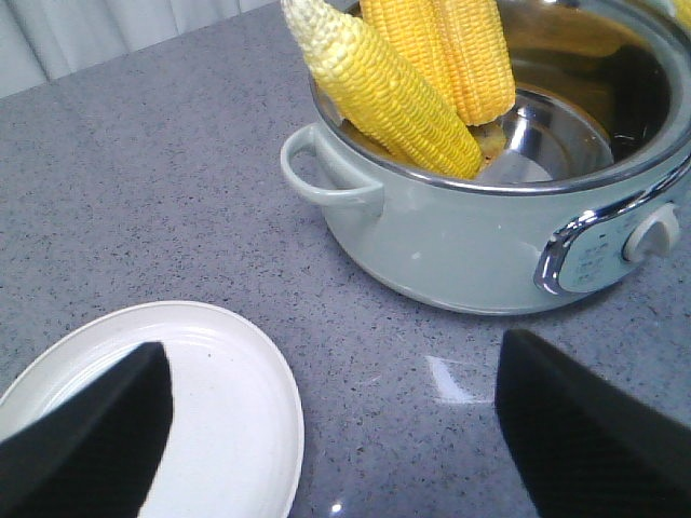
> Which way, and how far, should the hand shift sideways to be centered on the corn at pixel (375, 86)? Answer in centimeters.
For the fingers to line up with the corn at pixel (375, 86), the hand should shift 2.4cm to the right.
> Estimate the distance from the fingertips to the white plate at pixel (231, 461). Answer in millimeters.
From the fingertips, the distance to the white plate at pixel (231, 461) comes to 232mm.
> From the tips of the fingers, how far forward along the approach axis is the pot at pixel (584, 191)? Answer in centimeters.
The along-axis distance from the fingertips to the pot at pixel (584, 191) works out to 15.5cm.
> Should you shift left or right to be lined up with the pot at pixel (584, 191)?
In this image, the pot at pixel (584, 191) sits on the gripper's right.
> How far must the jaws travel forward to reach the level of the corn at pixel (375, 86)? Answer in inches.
Depth-wise, along the approach, the corn at pixel (375, 86) lies in front of the fingers by 7.7in.
